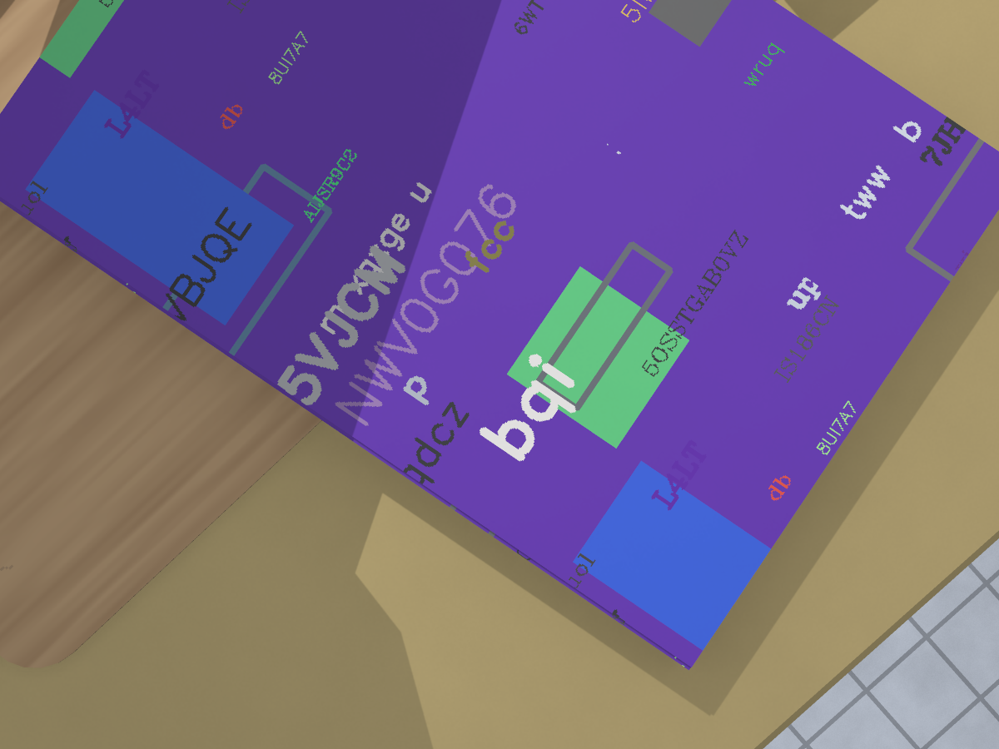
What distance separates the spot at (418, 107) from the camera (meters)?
~0.501m
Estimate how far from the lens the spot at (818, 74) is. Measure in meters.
~0.502m
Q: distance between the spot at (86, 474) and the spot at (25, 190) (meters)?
~0.077m
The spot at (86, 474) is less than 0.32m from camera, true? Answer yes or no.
no
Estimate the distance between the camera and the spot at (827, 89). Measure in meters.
~0.501m
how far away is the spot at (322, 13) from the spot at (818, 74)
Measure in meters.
~0.130m
